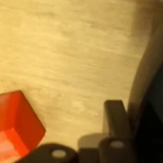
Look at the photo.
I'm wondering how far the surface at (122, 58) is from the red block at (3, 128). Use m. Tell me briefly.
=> I'd say 0.08 m.
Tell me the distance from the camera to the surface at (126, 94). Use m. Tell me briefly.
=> It's 0.25 m away.
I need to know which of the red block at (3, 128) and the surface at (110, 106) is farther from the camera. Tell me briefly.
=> The red block at (3, 128) sits farther back.
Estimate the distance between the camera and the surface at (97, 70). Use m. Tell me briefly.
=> The camera is 0.24 m from the surface at (97, 70).
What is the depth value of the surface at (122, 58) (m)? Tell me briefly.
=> The depth is 0.24 m.
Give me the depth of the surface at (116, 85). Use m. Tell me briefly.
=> 0.25 m from the camera.
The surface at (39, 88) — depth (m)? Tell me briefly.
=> About 0.26 m from the camera.
